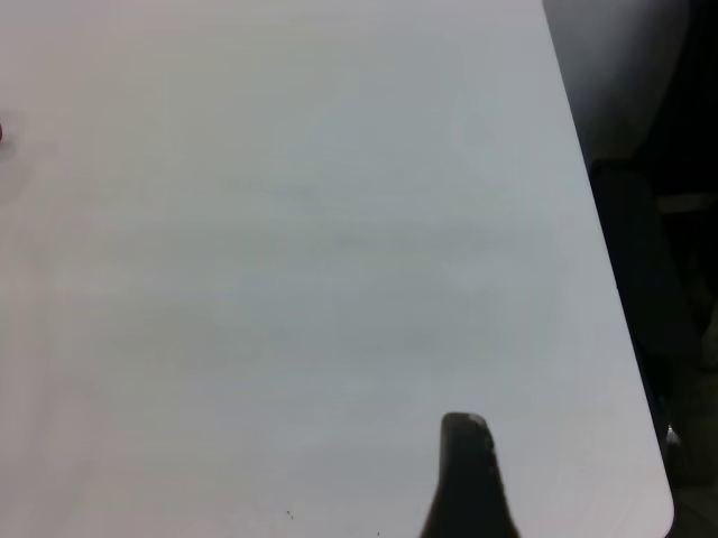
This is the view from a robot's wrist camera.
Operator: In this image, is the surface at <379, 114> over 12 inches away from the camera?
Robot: yes
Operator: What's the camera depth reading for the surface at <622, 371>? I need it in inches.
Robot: 19.7 inches
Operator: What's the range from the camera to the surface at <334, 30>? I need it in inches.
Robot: 26.4 inches
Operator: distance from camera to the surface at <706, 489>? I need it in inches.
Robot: 26.3 inches
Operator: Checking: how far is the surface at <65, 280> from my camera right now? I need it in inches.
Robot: 20.7 inches
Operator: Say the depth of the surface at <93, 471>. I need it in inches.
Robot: 17.9 inches
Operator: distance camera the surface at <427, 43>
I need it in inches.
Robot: 26.2 inches
